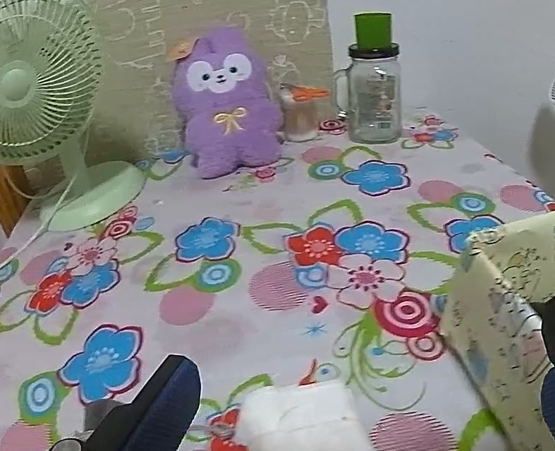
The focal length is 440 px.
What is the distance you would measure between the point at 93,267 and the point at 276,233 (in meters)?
0.212

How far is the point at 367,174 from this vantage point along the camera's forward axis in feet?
1.739

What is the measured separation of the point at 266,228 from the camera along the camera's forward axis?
0.463 metres

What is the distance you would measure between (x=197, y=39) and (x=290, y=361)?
489mm

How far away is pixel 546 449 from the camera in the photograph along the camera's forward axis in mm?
168

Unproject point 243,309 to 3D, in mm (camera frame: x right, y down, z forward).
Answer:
(-30, 70, 365)

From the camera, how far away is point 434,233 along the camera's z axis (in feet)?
1.335

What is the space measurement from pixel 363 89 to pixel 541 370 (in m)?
0.482

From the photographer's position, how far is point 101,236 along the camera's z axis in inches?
20.13

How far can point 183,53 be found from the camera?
593mm

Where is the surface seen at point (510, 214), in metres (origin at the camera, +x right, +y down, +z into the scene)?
(0.246, -0.013, 0.413)

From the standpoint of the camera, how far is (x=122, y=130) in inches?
26.58

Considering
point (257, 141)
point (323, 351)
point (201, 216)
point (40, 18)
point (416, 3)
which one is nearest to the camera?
point (323, 351)

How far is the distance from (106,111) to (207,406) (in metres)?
0.530

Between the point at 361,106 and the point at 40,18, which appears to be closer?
the point at 40,18

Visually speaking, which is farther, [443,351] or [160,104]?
[160,104]

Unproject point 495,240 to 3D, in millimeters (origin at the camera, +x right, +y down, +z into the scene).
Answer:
(130, 9, 238)

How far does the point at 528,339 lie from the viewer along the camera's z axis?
0.176 m

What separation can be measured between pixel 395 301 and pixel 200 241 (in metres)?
0.222

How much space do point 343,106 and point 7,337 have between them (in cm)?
60.2

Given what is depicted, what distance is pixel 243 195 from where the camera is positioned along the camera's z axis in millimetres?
532

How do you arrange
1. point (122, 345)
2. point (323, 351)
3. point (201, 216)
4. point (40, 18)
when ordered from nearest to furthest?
point (323, 351)
point (122, 345)
point (40, 18)
point (201, 216)

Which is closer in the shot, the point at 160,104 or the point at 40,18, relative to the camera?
the point at 40,18
